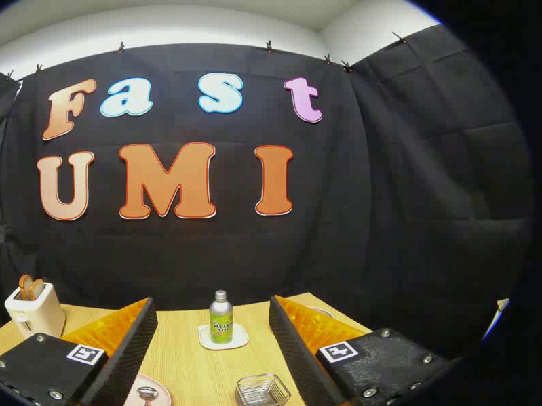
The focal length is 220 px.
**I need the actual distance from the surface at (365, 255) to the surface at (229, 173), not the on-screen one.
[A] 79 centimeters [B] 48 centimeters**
[A]

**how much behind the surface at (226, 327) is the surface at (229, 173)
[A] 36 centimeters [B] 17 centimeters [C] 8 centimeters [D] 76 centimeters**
[A]

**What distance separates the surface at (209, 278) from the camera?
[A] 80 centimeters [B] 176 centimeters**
[A]

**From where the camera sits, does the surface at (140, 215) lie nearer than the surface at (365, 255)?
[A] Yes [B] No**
[A]

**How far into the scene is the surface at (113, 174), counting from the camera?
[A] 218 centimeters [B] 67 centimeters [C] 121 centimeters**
[B]

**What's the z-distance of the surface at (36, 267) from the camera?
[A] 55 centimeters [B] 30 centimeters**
[A]

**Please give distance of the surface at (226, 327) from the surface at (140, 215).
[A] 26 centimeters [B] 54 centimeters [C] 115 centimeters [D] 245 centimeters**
[B]

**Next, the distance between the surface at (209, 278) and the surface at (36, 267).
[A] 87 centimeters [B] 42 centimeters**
[A]

